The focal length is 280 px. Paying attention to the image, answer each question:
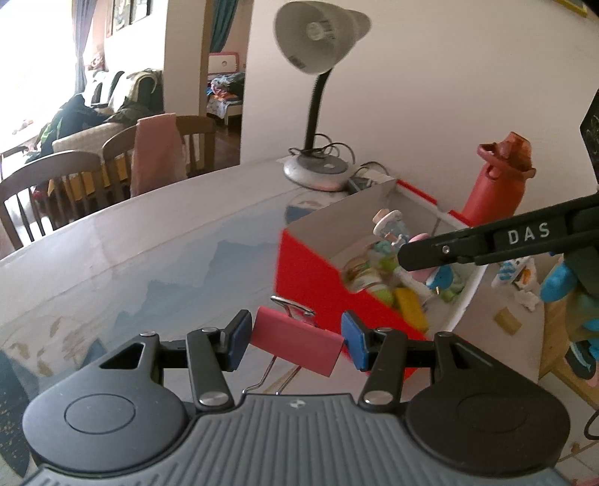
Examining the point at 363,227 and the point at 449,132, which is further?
the point at 449,132

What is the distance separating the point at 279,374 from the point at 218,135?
315.9cm

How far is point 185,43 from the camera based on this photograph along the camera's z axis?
144.9 centimetres

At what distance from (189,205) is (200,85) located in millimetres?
1771

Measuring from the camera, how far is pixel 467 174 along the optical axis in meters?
0.598

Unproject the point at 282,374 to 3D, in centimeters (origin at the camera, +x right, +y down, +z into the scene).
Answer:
(-1.6, 13.9, 29.1)

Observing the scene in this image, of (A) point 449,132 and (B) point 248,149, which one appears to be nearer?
(A) point 449,132

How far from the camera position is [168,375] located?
26.3 centimetres

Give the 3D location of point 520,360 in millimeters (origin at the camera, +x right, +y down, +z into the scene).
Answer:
(361, 179, 318)

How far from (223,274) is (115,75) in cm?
277.4

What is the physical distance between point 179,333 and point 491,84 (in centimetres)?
77.9

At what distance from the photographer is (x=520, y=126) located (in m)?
0.440

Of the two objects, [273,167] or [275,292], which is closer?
[275,292]

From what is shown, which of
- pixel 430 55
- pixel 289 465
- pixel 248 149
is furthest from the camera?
pixel 248 149

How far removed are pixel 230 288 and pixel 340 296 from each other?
0.541 ft

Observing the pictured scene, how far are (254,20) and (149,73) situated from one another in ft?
3.586

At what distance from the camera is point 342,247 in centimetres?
45.5

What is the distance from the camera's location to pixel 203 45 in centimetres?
155.4

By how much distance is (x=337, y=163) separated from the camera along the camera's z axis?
0.674 metres

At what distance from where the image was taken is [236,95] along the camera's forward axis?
3.024 metres

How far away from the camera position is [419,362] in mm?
91

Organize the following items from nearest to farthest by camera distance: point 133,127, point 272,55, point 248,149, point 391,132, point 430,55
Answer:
point 430,55 → point 391,132 → point 133,127 → point 272,55 → point 248,149

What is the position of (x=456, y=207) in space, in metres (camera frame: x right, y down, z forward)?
(0.424, -0.111, 0.655)
